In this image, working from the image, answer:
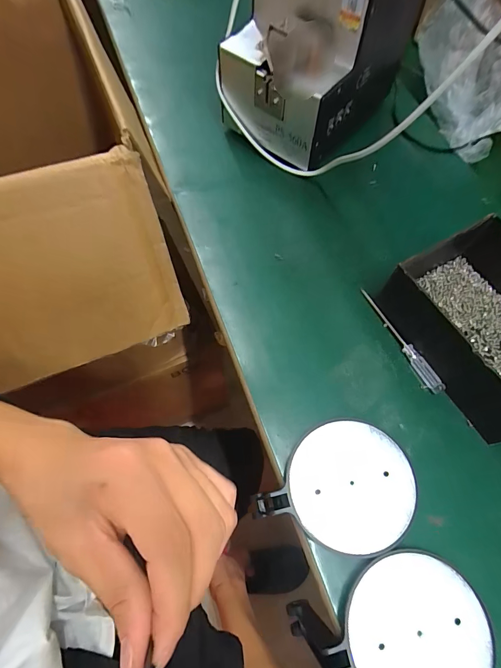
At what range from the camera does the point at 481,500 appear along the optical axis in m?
0.24

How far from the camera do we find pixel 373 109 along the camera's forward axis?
1.426 ft

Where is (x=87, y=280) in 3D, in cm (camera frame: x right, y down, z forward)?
(-16.2, -4.7, 35.3)

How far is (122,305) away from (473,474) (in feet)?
1.22

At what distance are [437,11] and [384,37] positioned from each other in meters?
0.12

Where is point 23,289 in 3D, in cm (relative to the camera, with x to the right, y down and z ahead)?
(-21.6, -3.6, 33.6)

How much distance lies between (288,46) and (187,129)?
23.80 inches

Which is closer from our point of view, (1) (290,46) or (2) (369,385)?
(2) (369,385)

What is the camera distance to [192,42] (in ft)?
2.15

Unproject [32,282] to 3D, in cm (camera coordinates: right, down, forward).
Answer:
(-20.7, -4.3, 33.6)

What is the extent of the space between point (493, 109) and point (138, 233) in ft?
1.39

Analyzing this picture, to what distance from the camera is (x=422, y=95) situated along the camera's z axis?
46.6 centimetres

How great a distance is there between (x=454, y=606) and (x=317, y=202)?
0.38 metres

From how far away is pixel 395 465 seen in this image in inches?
9.64

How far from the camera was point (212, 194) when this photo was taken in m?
0.40

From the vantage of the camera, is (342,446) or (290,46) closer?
(342,446)

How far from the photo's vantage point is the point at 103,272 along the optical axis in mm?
354

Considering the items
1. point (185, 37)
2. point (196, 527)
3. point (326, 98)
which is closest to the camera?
point (196, 527)

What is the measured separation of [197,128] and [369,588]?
0.97 meters

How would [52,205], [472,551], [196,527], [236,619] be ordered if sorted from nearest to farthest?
1. [196,527]
2. [472,551]
3. [52,205]
4. [236,619]

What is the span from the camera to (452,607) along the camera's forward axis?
200mm

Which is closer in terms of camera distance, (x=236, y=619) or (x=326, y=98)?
(x=326, y=98)

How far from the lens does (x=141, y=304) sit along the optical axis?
38.9 centimetres
